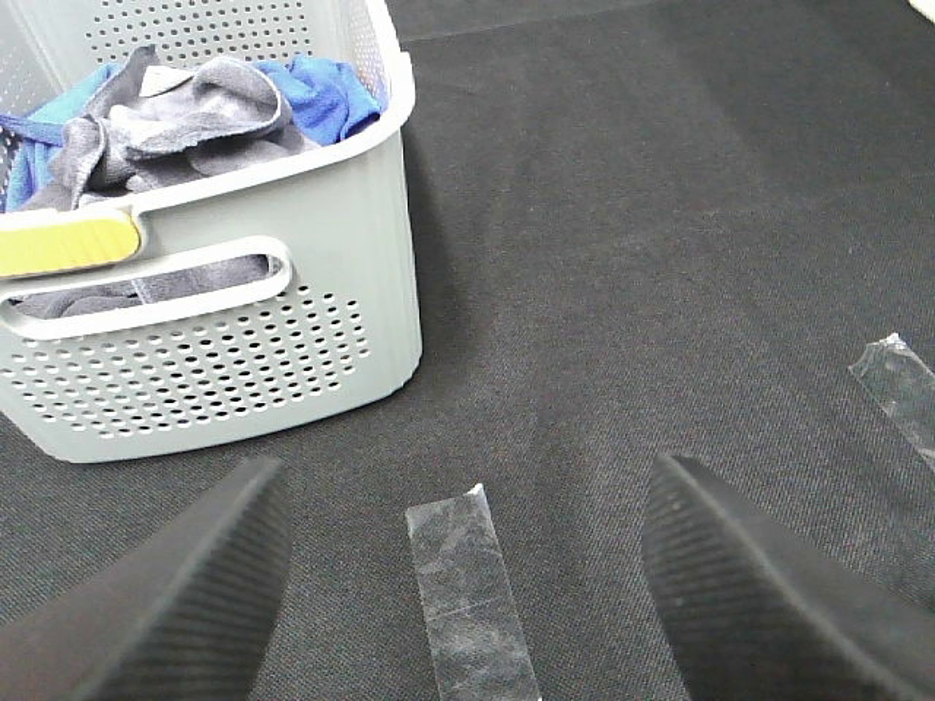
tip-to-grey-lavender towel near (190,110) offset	Left 17.1cm, up 3.2cm and forward 38.4cm.
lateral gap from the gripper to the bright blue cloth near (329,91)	Left 8.9cm.
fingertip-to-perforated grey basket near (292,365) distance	27.3cm.
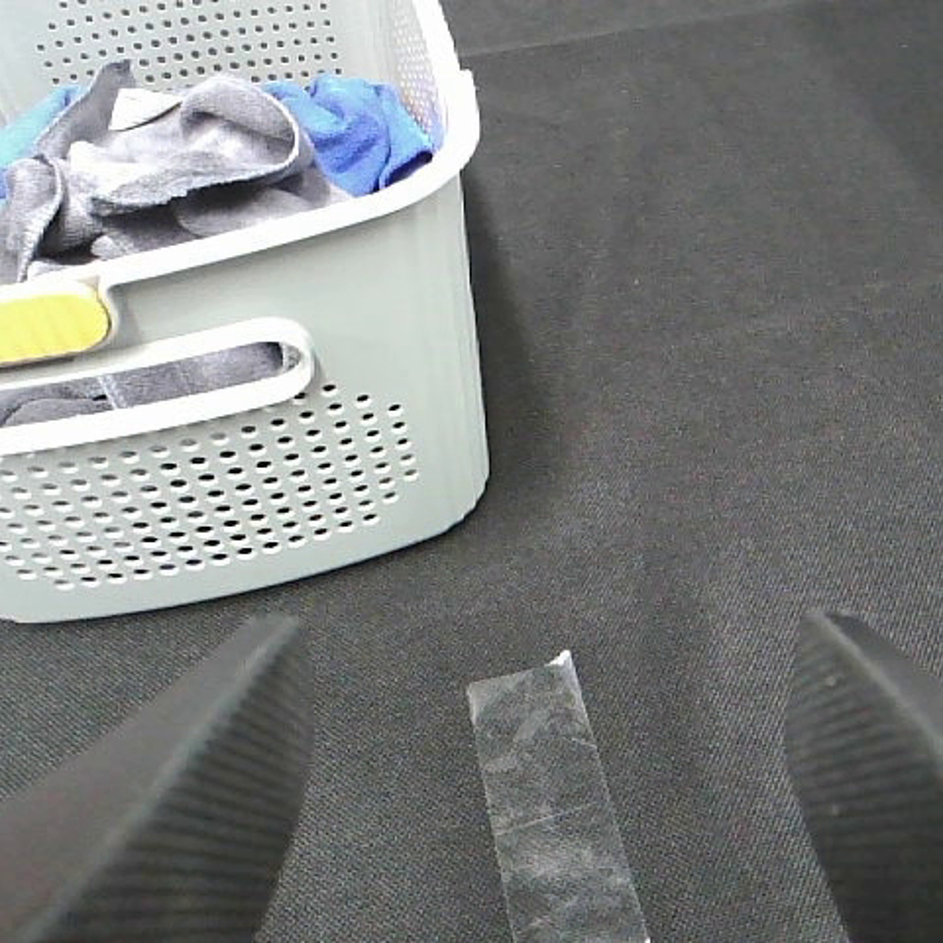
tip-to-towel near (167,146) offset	Left 17.7cm, up 3.2cm and forward 38.9cm.
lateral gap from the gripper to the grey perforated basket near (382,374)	Left 5.5cm.
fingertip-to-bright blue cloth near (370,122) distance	44.1cm.
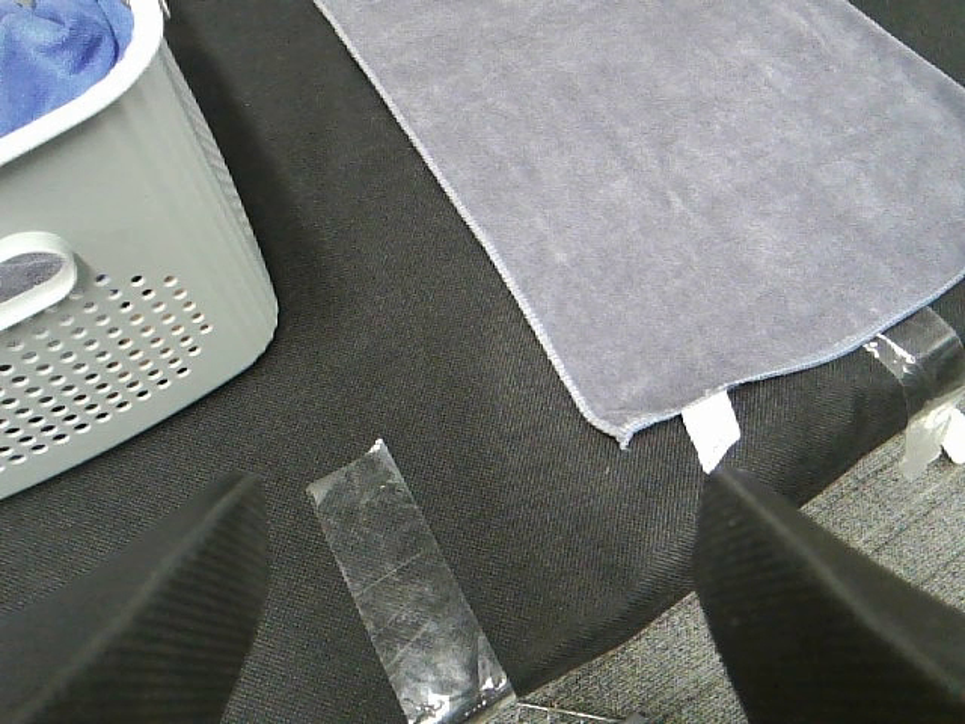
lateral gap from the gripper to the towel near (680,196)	Right 12.3cm.
